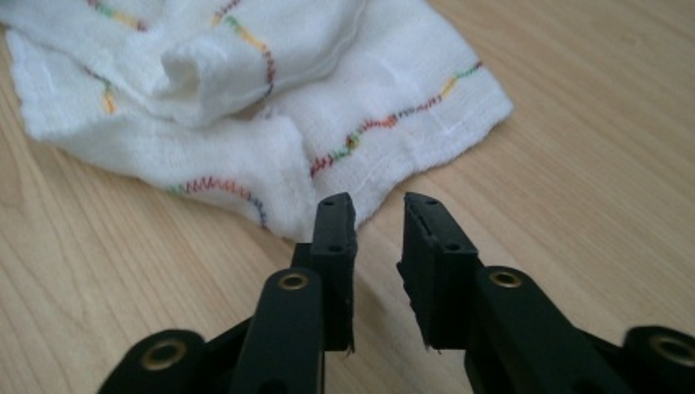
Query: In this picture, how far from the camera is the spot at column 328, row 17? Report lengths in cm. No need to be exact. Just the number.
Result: 15
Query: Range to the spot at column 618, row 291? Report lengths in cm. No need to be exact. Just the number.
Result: 13
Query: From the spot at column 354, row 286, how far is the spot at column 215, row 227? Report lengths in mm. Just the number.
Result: 55
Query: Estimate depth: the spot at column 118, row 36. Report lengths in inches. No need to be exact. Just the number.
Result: 6
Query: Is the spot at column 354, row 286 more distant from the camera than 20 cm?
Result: no
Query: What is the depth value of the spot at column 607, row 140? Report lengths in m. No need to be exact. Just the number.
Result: 0.17
